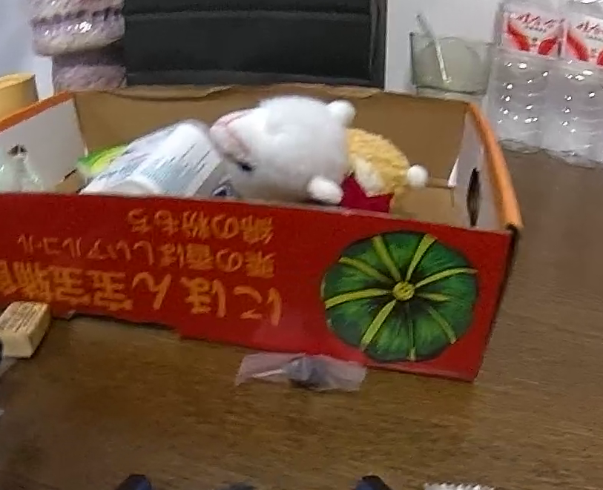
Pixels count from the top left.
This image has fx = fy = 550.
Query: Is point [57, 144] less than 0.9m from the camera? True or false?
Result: True.
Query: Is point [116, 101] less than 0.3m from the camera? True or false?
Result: False.
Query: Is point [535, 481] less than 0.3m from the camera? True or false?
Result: True.
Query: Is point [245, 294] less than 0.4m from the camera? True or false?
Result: True.
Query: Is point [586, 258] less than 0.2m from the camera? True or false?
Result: False.
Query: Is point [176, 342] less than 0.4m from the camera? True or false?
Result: True.
